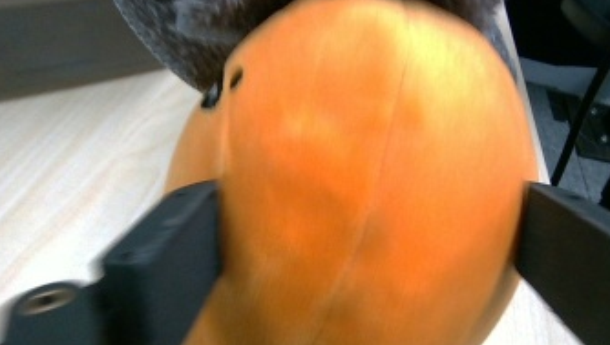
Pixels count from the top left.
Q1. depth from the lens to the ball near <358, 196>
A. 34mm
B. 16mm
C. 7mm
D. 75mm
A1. D

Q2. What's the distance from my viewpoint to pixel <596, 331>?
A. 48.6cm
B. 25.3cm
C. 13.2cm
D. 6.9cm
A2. D

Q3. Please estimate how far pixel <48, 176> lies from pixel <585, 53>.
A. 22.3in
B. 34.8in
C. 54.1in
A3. C

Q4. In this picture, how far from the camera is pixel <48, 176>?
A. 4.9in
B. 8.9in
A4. B

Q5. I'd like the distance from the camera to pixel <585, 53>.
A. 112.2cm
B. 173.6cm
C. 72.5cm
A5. A

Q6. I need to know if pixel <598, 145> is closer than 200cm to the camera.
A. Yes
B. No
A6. A

